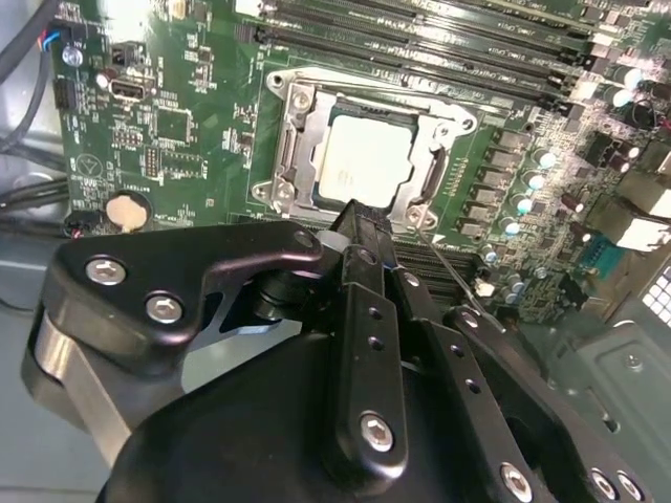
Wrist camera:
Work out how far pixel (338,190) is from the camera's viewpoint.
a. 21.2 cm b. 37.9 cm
a
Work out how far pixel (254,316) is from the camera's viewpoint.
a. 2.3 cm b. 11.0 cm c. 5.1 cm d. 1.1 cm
b
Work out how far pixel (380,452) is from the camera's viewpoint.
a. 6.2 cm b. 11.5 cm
a
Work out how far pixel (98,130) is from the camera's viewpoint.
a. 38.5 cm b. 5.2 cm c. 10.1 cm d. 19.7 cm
d
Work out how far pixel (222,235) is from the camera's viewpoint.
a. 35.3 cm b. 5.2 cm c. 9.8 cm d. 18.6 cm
c
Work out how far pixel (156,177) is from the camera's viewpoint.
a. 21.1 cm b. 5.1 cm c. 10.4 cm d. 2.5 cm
a
